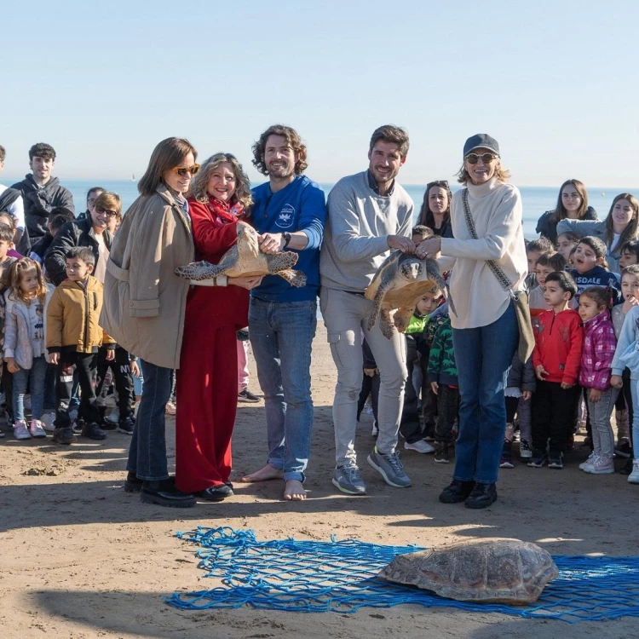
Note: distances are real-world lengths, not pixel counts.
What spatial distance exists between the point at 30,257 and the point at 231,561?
14.8ft

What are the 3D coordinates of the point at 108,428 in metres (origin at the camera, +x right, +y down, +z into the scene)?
(-1.75, 0.91, 7.62)

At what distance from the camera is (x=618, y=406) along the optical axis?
285 inches

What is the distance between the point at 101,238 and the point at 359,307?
9.56ft

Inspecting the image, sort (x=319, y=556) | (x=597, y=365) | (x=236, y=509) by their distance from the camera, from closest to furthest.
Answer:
(x=319, y=556) → (x=236, y=509) → (x=597, y=365)

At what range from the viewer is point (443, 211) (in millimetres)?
8422

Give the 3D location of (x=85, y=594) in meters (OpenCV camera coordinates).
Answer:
(-1.05, 1.24, 4.14)

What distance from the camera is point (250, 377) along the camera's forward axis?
33.0ft

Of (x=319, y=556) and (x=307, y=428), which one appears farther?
(x=307, y=428)

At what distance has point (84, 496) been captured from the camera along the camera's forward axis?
5754 millimetres

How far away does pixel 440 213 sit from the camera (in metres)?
8.41

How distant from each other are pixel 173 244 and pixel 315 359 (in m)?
5.97

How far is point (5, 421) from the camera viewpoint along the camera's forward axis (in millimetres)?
7750

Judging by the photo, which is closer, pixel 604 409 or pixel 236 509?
pixel 236 509

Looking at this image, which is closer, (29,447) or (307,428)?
(307,428)

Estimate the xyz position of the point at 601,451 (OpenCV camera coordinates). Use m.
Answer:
(2.08, 0.97, 6.78)

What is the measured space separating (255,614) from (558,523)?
2278 mm

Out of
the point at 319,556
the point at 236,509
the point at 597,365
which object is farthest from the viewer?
the point at 597,365

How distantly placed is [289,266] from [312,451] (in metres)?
2.19

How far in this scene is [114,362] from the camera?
7457 mm

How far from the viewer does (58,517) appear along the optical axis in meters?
5.32

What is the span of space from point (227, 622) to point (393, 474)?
8.16 ft

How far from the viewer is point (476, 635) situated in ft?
12.6
